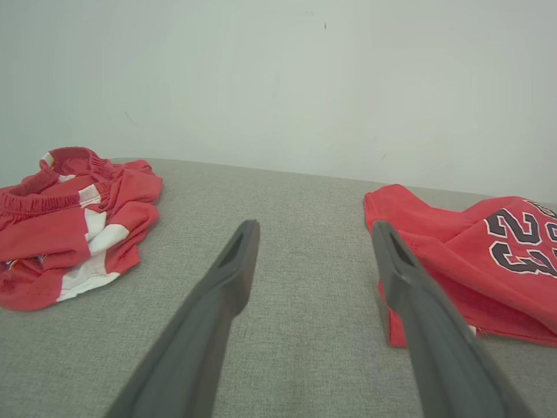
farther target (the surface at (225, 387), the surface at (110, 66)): the surface at (110, 66)
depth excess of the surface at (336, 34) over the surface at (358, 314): 32.7cm
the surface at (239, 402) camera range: 17.4cm
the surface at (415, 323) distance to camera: 6.7cm
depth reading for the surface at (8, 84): 61.9cm
